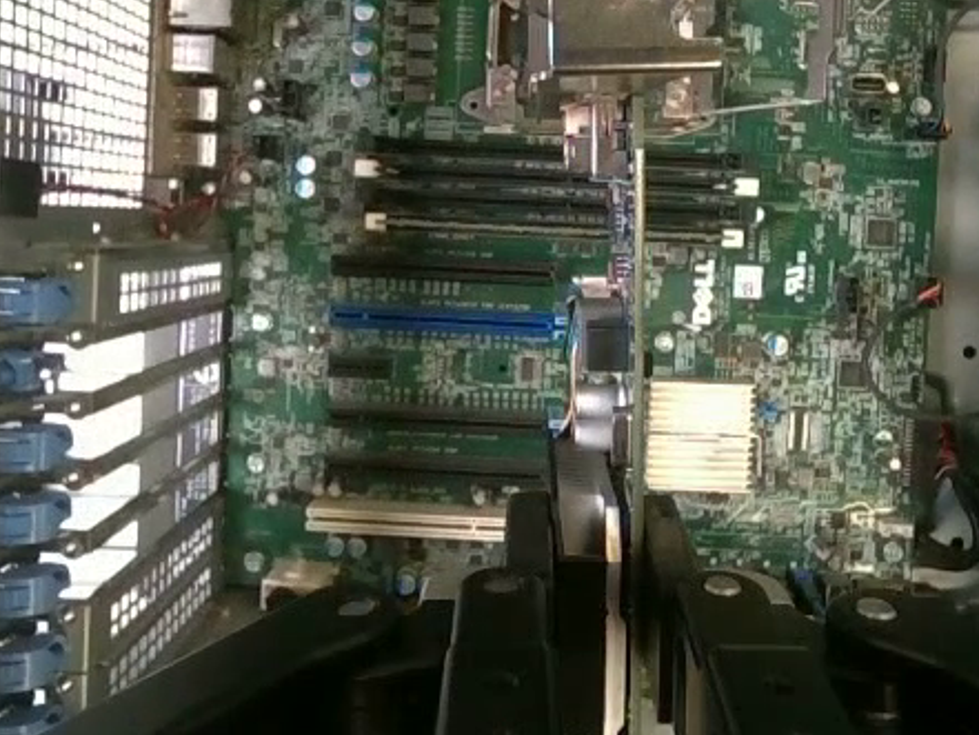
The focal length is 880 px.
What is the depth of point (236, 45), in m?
0.347
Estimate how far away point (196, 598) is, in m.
0.334
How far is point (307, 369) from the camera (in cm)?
35.8
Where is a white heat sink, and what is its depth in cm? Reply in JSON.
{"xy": [707, 438], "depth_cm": 34.9}
